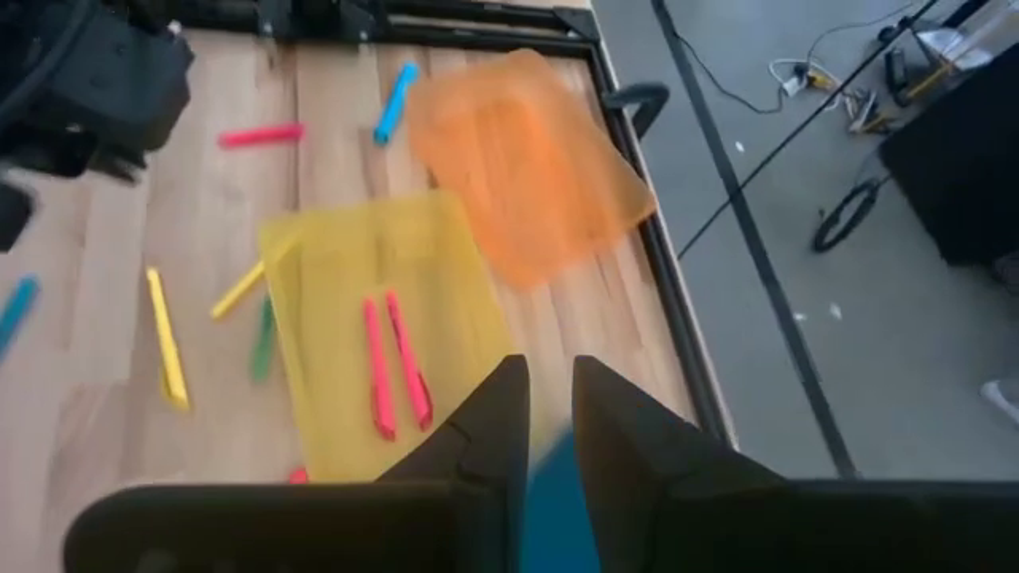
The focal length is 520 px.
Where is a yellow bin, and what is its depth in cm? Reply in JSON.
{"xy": [394, 244], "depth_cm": 54.2}
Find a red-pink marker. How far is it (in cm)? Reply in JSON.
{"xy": [288, 132], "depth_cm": 56.6}
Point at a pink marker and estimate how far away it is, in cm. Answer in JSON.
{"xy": [411, 373], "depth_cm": 48.5}
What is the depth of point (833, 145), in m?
2.223
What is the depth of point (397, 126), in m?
0.607
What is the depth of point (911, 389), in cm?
176.8
